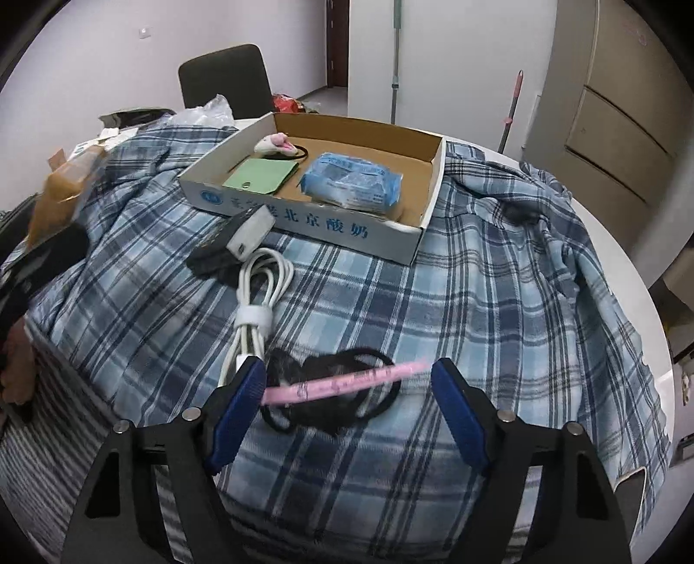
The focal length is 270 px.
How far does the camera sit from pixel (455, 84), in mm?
894 mm
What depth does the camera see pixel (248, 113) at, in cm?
88.7 cm
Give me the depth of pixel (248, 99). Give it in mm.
831 mm
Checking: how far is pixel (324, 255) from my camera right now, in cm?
20.8 cm
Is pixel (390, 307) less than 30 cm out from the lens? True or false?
true
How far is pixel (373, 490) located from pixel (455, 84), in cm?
141.5 cm
